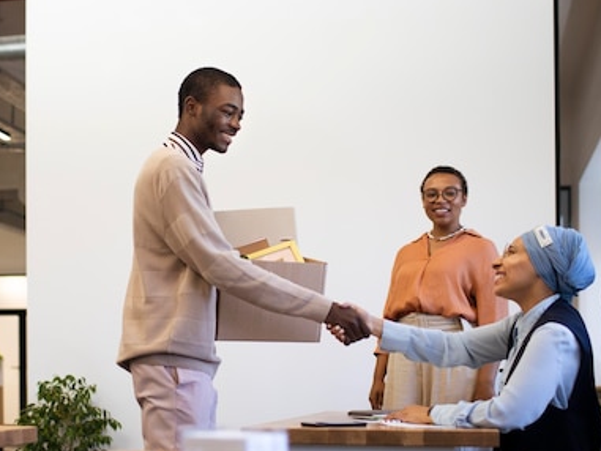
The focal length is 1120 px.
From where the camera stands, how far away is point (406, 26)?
19.5ft

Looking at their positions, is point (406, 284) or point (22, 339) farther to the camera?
point (22, 339)

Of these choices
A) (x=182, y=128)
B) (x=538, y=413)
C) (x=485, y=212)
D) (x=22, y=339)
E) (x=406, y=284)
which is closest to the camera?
(x=538, y=413)

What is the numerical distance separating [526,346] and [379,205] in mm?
3076

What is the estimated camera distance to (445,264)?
4217 mm

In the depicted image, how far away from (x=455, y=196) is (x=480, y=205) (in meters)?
1.32

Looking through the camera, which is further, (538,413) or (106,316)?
(106,316)

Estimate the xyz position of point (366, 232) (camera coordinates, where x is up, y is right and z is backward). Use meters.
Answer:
(-0.04, 0.34, -5.86)

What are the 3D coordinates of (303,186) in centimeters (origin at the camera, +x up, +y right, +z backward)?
(20, 2, -596)

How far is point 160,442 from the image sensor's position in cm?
285

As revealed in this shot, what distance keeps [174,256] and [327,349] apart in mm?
2999

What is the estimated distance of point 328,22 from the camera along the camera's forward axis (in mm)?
6041

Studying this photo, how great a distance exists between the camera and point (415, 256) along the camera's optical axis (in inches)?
172

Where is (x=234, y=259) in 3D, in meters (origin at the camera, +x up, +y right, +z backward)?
(-0.09, -0.17, -2.89)

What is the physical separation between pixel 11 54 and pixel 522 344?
5.95 meters

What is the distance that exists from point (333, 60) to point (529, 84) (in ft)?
3.35

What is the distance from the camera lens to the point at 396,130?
5886 millimetres

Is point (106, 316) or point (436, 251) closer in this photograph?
point (436, 251)

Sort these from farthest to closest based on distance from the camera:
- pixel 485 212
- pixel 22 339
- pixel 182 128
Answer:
pixel 22 339 > pixel 485 212 > pixel 182 128

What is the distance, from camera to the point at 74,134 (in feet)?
20.5

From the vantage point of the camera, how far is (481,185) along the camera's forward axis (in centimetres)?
575

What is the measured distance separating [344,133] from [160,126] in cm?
103

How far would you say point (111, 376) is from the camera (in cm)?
608
